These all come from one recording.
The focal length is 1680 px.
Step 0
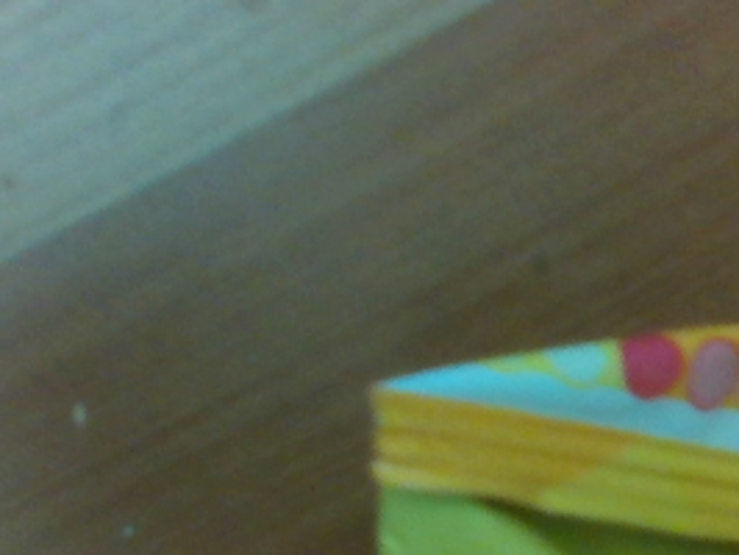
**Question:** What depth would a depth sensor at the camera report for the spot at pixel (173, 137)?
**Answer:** about 13.7cm

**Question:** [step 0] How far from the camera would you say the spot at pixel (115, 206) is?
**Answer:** about 13.8cm

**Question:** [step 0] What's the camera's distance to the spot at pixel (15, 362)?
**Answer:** about 14.0cm

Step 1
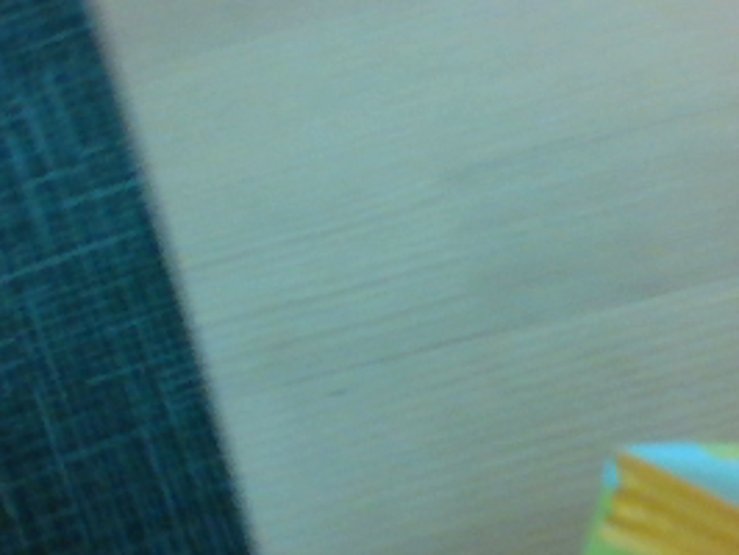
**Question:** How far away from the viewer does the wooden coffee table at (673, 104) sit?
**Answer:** about 42.7cm

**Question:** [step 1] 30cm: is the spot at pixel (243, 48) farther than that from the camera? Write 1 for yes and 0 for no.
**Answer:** 1

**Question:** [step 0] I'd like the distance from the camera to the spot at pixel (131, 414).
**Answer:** about 14.1cm

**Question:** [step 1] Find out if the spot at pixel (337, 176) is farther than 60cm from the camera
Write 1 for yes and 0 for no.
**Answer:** 0

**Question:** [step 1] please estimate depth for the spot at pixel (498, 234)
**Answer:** about 42.4cm

